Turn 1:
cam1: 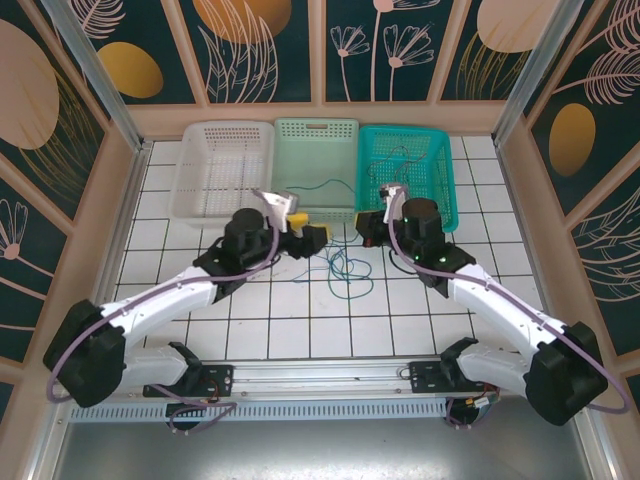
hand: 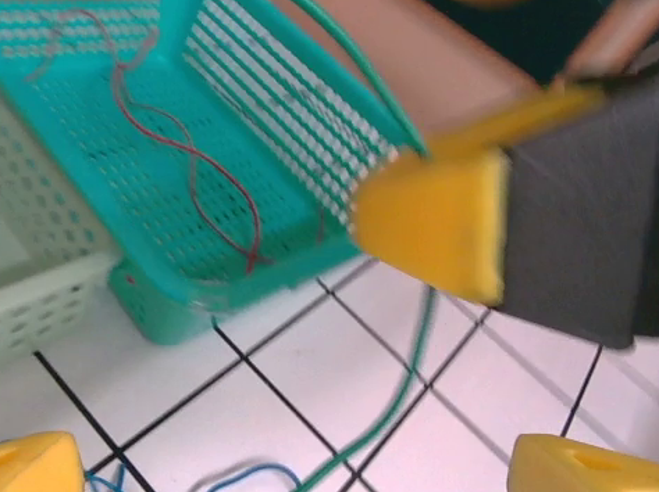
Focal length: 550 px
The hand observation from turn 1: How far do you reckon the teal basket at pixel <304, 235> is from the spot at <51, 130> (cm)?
Approx. 22.5 centimetres.
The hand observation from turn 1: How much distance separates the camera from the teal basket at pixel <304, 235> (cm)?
Approx. 45.0 centimetres.
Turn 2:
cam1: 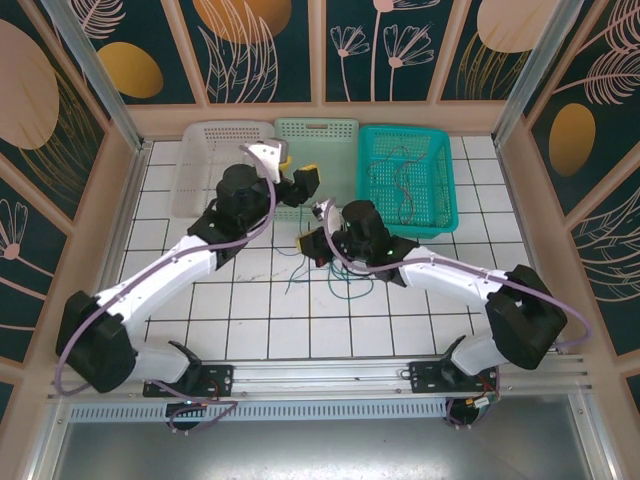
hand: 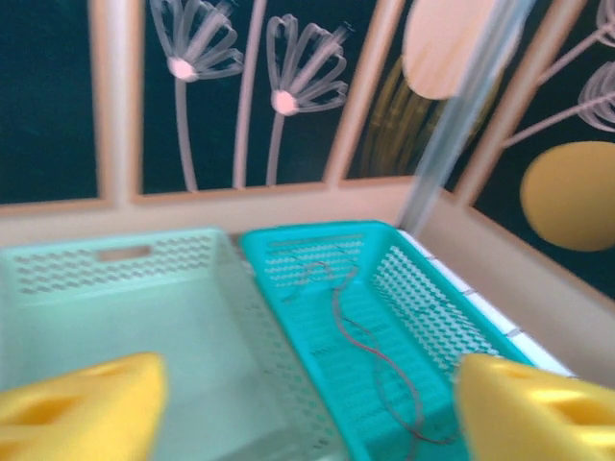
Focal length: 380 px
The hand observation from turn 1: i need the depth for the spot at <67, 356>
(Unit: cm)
Approx. 30.0 centimetres.
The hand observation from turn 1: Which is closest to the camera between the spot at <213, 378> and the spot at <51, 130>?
The spot at <51, 130>.
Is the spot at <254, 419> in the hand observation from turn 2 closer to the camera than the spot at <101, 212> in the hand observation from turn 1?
No.
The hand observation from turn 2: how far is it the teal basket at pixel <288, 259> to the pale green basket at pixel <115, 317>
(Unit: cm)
Approx. 23.3 centimetres.
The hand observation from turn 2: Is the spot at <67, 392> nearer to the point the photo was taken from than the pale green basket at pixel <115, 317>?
Yes.
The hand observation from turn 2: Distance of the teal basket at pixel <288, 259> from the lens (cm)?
Approx. 54.5 centimetres.
